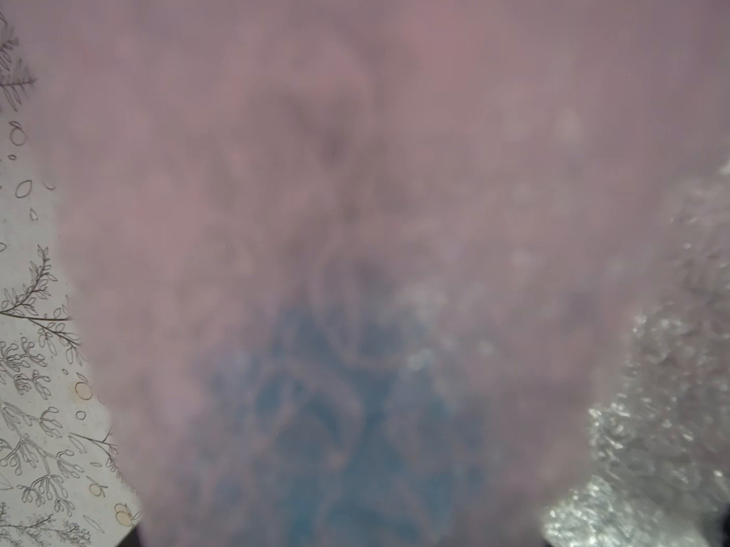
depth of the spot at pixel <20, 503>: 0.177 metres.
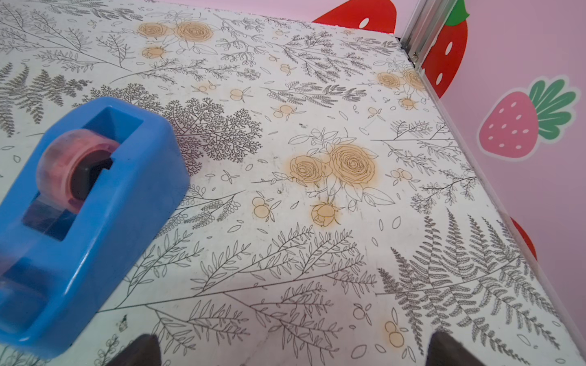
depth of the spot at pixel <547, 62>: 0.269 metres.
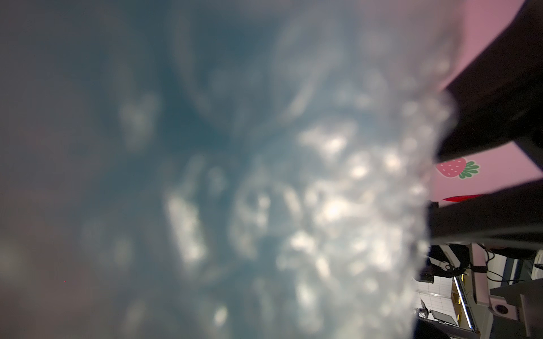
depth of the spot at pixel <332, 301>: 0.131 metres.
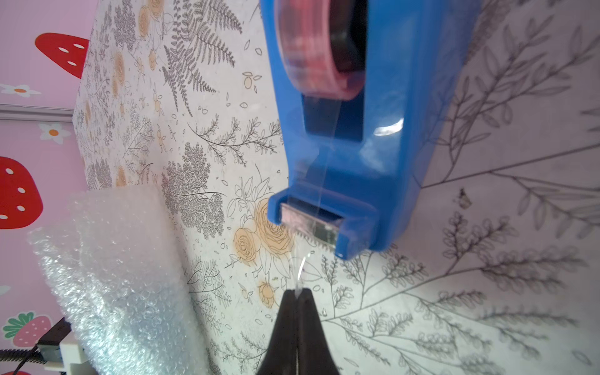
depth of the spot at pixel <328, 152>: 0.077 metres.
